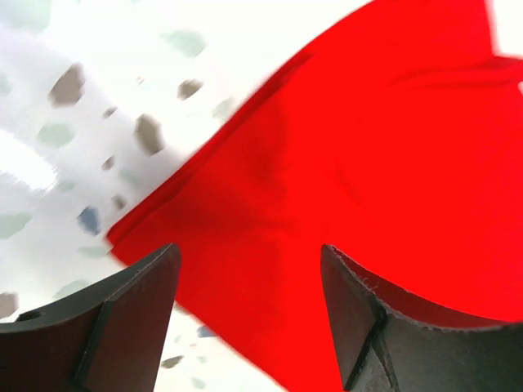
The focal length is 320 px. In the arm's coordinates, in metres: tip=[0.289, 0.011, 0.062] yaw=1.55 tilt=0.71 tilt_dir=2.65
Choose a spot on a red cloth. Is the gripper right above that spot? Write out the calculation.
Red cloth: pixel (378, 147)
Where the gripper would land: (220, 220)
Error right in the picture ~ 0.117 m
Error up in the picture ~ 0.042 m
Picture right, in the arm's axes = (cos(yaw), sin(yaw)) = (cos(1.55), sin(1.55)) = (0.021, 1.000)
Picture up, in the arm's axes = (-sin(yaw), cos(yaw)) = (-1.000, 0.021)
Move = error right * picture right + error up * picture up = 0.117 * (0.021, 1.000) + 0.042 * (-1.000, 0.021) = (-0.040, 0.118) m
New position = tip + move = (0.289, 0.011) + (-0.040, 0.118) = (0.249, 0.129) m
Length of the move = sqrt((-0.040)**2 + 0.118**2) = 0.125 m
Lined up (within 0.02 m)? 0.125 >= 0.02, so no
